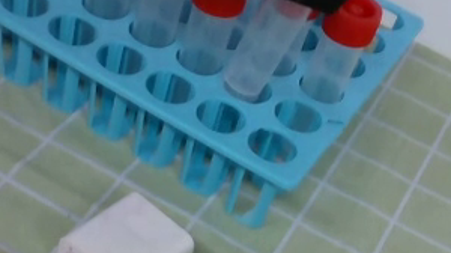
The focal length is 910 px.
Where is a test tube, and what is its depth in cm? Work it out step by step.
Pixel: (352, 24)
Edges: (323, 37), (359, 57)
Span in pixels = √((359 - 323)² + (57 - 37)²) = 41 px
Real span ≈ 2.2 cm
Distance = focal length × real span / span in pixels = 910 × 2.2 / 41 = 48.8 cm
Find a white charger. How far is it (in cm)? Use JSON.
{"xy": [128, 250], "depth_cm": 43.5}
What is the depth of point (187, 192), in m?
0.506
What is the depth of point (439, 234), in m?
0.532
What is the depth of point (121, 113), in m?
0.500
